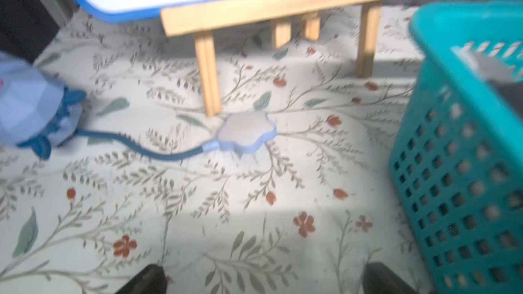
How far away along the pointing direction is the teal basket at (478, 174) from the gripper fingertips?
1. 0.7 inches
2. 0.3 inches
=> 1
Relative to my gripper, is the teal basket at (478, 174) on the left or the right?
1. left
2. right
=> 2
